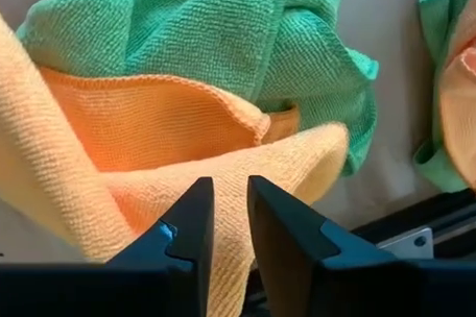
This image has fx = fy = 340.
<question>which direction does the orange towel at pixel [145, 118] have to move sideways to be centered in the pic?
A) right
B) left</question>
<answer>A</answer>
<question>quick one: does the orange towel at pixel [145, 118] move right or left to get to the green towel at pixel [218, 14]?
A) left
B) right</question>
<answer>B</answer>
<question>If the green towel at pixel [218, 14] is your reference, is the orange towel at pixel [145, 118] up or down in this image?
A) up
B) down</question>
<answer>B</answer>
